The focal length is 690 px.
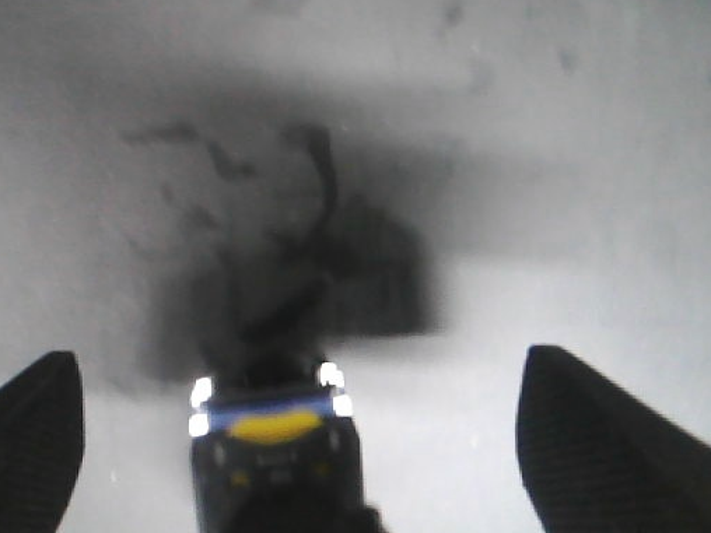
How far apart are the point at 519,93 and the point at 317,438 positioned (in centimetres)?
8.4

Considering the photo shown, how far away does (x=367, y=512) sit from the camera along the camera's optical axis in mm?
125

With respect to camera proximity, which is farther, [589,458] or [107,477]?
[107,477]

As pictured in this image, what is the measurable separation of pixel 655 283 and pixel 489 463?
5.6cm

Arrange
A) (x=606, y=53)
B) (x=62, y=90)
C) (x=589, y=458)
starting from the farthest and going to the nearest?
(x=606, y=53), (x=62, y=90), (x=589, y=458)

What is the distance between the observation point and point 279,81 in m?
0.140

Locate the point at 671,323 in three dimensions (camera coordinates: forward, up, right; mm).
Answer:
(168, -13, 73)

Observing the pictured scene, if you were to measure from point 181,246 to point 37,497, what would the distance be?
58 millimetres

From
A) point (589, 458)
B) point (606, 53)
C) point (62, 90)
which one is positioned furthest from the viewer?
point (606, 53)

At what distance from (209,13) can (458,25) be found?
5.2cm

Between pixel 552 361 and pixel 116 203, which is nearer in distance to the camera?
pixel 552 361

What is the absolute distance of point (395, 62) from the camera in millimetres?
144

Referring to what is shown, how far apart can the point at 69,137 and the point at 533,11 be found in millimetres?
100

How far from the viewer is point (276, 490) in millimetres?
122

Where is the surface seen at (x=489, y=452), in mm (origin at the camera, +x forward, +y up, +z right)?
(166, -43, 30)

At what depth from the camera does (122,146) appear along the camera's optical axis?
0.447 feet

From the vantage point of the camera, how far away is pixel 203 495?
0.128 metres

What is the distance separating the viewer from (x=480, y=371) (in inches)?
6.35

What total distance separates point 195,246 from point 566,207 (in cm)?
8.2

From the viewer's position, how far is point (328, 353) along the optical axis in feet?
0.504

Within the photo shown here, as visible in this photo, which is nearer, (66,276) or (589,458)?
(589,458)

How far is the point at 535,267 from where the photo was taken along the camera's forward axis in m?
0.159

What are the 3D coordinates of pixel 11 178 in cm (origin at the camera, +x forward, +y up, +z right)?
(13.3, 1.8, -6.8)
